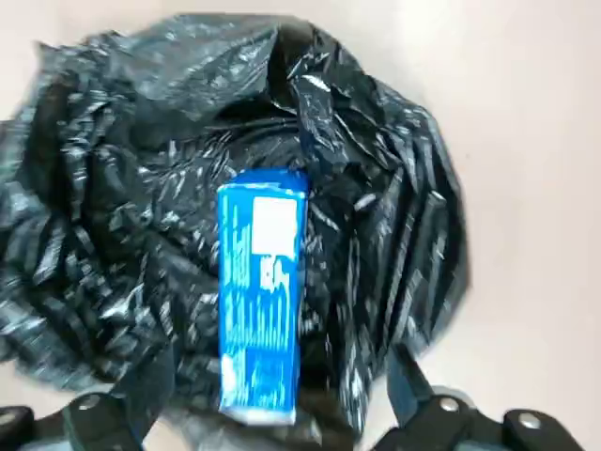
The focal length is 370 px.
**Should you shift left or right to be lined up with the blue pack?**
left

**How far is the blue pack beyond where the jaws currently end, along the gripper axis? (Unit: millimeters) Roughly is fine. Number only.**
86

